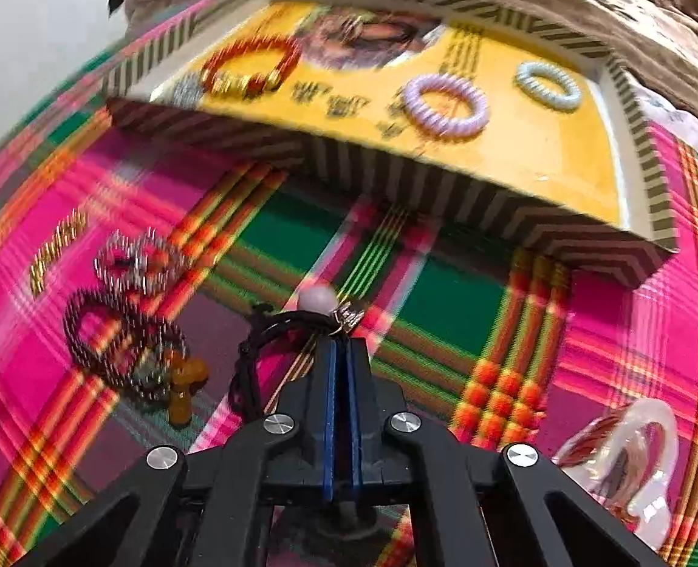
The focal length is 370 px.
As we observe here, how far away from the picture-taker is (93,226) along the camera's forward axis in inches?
6.31

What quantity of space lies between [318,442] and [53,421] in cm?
12.7

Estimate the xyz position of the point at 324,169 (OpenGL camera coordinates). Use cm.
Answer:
(-1.1, 5.1, -16.1)

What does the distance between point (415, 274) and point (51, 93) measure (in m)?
0.356

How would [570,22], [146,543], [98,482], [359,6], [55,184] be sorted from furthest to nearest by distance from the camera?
[570,22] > [359,6] > [55,184] > [98,482] > [146,543]

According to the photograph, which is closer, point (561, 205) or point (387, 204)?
point (561, 205)

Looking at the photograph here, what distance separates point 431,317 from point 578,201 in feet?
0.363

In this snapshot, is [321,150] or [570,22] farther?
[570,22]

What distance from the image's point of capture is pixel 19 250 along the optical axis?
15.2cm

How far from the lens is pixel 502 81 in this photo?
0.217m

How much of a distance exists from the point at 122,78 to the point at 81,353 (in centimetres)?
17.3

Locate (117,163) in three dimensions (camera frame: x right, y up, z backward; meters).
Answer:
(-0.136, 0.068, -0.181)

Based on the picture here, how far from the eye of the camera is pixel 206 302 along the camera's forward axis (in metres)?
0.143

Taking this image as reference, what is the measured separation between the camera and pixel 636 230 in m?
0.155

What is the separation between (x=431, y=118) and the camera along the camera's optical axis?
0.593ft

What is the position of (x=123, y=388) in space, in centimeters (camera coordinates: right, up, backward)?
(-8.8, -4.3, -12.5)

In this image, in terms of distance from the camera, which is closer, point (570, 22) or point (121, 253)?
point (121, 253)

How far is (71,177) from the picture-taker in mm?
177

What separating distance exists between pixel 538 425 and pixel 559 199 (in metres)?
0.115

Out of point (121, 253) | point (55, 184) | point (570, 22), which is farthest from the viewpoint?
point (570, 22)

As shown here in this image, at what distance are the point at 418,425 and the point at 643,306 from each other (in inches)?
5.81

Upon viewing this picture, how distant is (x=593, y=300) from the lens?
0.145 metres

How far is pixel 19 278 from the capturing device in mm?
144
